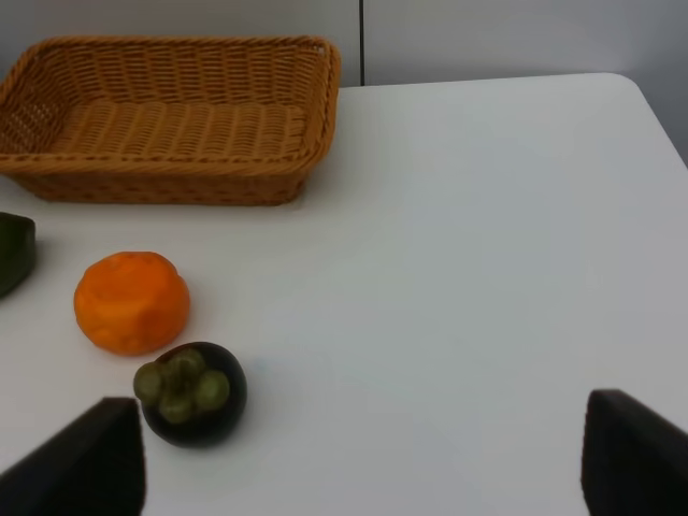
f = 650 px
Quick one: depth of the spot at (453, 46)? In centimeters, please. Answer: It's 67.7 cm away.
Measure the tan basket at (173, 119) to the mangosteen at (191, 392), straight line. In centimeters, please. Answer: ~35.9 cm
What's the depth to the spot at (323, 19)? In centimeters, please. Answer: Close to 66.1 cm.
Could you work out the distance between the spot at (453, 46) and the spot at (382, 127)? In centimeters, please. Answer: It's about 13.2 cm.
